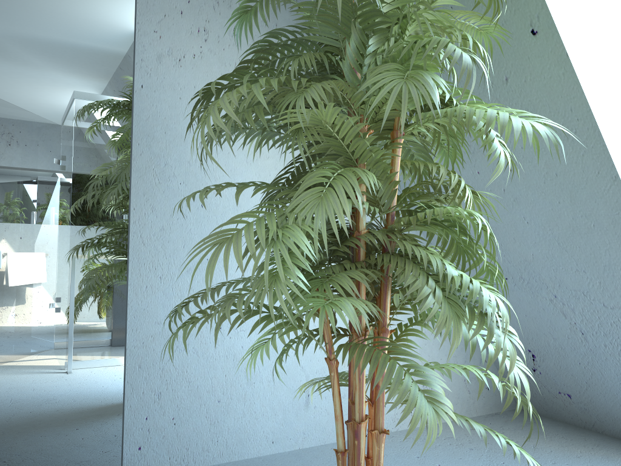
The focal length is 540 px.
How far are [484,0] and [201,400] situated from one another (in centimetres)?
185

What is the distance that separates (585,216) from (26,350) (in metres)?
2.11

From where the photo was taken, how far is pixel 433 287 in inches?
45.1

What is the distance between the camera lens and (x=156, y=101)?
2.17m

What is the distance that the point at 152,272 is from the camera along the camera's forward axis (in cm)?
214

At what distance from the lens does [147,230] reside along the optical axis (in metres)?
2.14

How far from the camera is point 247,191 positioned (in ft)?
7.72

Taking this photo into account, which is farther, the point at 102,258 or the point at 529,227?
the point at 529,227

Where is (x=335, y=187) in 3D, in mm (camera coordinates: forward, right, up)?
(1086, 51, 91)

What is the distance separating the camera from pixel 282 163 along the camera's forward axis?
245 cm

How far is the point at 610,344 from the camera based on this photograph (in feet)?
7.58

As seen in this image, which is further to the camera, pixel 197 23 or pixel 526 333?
pixel 526 333

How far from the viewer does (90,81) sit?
6.77ft

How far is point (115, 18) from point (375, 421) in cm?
179

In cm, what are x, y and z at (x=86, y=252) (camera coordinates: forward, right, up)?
(204, -85, -7)

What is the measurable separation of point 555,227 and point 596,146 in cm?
43

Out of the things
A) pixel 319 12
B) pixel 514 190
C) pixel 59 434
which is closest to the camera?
pixel 319 12

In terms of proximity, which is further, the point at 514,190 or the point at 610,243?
the point at 514,190

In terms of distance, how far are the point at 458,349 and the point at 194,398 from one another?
1480mm

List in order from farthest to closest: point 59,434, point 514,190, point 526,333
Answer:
point 526,333 > point 514,190 > point 59,434

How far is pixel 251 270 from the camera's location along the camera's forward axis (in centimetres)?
235

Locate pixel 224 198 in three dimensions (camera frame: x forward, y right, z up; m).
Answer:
(2.30, -0.37, 0.15)

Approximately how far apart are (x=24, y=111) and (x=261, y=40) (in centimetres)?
97
